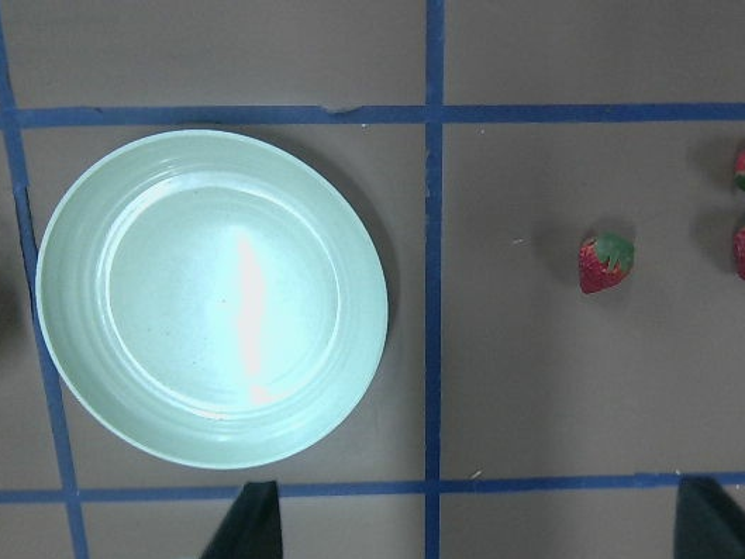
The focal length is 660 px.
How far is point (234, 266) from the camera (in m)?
0.388
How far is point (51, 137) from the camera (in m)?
0.369
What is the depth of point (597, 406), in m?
0.430
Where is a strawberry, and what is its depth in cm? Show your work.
Position in the image: (607, 254)
Opposite edges: (579, 264), (633, 264)
Size in the image = 633 − 579 = 54 px
True size ≈ 3.0 cm
Distance = focal length × true size ÷ size in the image = 660 × 3.0 ÷ 54 = 36.7 cm
